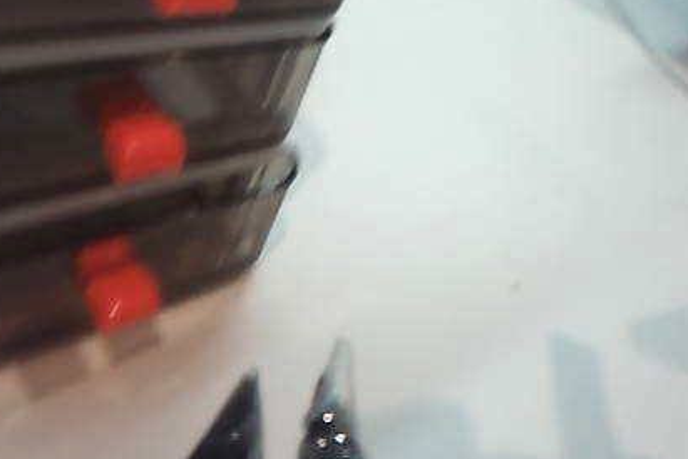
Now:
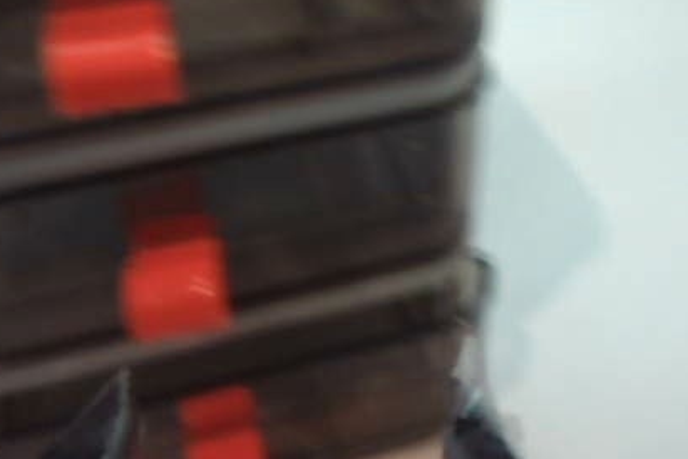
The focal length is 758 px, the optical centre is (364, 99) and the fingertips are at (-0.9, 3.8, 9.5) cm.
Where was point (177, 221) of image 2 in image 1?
[139, 104]
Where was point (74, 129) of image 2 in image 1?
[89, 30]
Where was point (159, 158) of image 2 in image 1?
[143, 55]
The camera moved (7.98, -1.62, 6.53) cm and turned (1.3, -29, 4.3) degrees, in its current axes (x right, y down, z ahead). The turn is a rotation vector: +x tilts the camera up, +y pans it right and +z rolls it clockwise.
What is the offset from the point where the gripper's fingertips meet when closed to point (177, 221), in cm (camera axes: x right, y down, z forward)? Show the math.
Same point in image 1: (139, 104)
Lens distortion: small
With the camera's turn undone = (139, 104) rotated by (-1.3, 29, -4.3) degrees = (533, 123)
Disparity in x = 533 - 177 = 356 px
Pixels from centre = 533 - 364 = 169 px
Depth = (focal length * move right - pixels from centre * move ahead) / disparity = (758 * 7.98 - 169 * 6.53) / 356 = (6048.84 - 1103.57) / 356 = 4945.27 / 356 = 13.9 cm
Right of the camera = (x - centre x) * depth / focal length = (177 - 364) * 13.9 / 758 = -3.4 cm
Down from the camera = (y - centre y) * depth / focal length = (221 - 99) * 13.9 / 758 = 2.2 cm
Offset = (right, down, depth) - fingertips = (-3.4, 2.2, 13.9) - (-0.9, 3.8, 9.5) = (-2.5, -1.6, 4.4) cm
Would the fingertips close on that exact spot? no
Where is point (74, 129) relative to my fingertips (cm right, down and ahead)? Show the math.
Same point in image 1: (89, 30)
Lens distortion: small
With the camera's turn undone = (89, 30) rotated by (-1.3, 29, -4.3) degrees = (481, 56)
Disparity in x = 481 - 74 = 407 px
Pixels from centre = 481 - 364 = 117 px
Depth = (focal length * move right - pixels from centre * move ahead) / disparity = (758 * 7.98 - 117 * 6.53) / 407 = (6048.84 - 764.01) / 407 = 5284.83 / 407 = 13.0 cm
Right of the camera = (x - centre x) * depth / focal length = (74 - 364) * 13.0 / 758 = -5.0 cm
Down from the camera = (y - centre y) * depth / focal length = (129 - 99) * 13.0 / 758 = 0.5 cm
Offset = (right, down, depth) - fingertips = (-5.0, 0.5, 13.0) - (-0.9, 3.8, 9.5) = (-4.1, -3.3, 3.5) cm
Would the fingertips close on that exact spot? no
